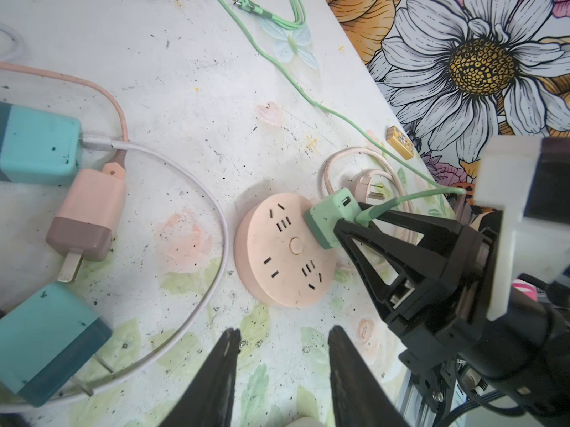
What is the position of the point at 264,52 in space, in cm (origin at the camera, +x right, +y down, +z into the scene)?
(-2.8, -20.0, 31.1)

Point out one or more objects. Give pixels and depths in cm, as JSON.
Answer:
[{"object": "socket", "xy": [285, 255], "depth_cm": 21.7}, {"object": "pink-brown charger", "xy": [87, 217], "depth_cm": 13.9}]

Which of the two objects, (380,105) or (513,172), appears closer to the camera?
(513,172)

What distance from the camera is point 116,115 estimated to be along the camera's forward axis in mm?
198

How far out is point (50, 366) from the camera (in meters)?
0.128

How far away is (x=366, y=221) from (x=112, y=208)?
0.183m

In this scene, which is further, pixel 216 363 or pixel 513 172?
pixel 513 172

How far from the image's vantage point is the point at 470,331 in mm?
129

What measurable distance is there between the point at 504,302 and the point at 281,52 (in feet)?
1.147

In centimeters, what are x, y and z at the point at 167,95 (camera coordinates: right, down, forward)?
(-11.3, -10.6, 22.6)

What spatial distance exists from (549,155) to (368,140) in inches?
12.07

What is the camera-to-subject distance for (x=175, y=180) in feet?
0.691

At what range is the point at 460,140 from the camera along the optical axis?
0.494 metres

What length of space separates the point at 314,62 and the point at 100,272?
0.374 m

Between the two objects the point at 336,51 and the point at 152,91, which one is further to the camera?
the point at 336,51

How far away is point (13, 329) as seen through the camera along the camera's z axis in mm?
124

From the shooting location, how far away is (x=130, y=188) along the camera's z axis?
19.1cm

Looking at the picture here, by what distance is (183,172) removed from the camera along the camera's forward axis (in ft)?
0.704
